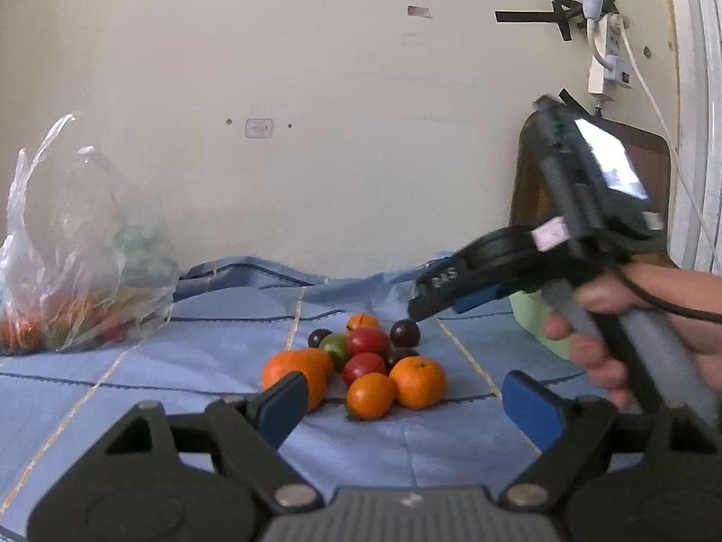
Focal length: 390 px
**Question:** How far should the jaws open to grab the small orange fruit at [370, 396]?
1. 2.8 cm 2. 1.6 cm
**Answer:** 1.

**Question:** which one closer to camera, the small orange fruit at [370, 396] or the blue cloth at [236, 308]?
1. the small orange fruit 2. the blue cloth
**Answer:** 1.

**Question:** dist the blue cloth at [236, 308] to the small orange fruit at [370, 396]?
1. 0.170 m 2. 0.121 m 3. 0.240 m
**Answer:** 3.

